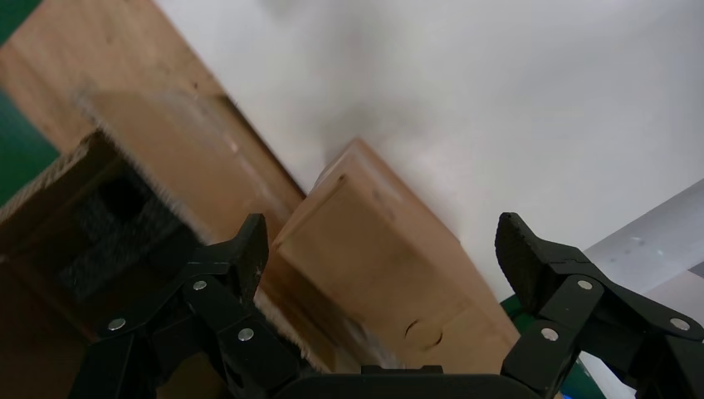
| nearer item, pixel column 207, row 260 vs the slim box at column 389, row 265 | pixel column 207, row 260 |
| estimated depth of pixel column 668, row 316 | 4 in |
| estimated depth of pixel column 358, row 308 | 7 in |
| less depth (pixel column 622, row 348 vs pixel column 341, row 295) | pixel column 622, row 348 |
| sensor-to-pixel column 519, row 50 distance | 13 in |
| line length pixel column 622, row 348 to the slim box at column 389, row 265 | 4 in |
